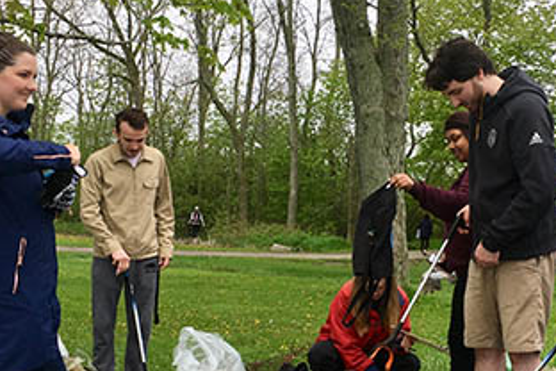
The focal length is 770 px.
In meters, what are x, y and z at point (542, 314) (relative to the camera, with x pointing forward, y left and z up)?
(4.06, -1.43, -0.70)

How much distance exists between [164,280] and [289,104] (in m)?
19.2

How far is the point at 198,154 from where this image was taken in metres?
35.8

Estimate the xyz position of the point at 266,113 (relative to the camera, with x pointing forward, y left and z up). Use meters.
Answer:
(37.11, 0.51, 3.38)

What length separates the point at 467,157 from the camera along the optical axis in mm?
4632

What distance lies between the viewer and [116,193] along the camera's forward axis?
19.8 feet

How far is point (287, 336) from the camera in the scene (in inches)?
352

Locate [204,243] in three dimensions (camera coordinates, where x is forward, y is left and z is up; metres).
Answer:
(30.21, 2.84, -2.26)

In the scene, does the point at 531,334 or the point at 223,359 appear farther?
the point at 223,359

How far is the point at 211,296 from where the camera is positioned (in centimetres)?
1285

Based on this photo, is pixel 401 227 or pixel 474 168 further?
pixel 401 227

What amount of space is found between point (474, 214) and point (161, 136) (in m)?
33.1

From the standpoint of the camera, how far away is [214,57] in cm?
771

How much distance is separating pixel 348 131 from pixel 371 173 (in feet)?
79.5

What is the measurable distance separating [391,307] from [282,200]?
101 ft

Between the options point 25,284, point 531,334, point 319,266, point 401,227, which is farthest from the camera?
point 319,266

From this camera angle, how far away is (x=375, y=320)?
5.29 meters

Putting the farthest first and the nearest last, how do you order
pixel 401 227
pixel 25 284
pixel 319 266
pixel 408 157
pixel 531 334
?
pixel 408 157, pixel 319 266, pixel 401 227, pixel 531 334, pixel 25 284

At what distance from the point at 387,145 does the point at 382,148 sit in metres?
0.50

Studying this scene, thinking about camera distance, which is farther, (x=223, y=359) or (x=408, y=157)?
(x=408, y=157)

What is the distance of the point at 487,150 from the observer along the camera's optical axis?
4167 millimetres

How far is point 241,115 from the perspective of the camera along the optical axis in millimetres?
34814

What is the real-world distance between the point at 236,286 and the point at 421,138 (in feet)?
47.9
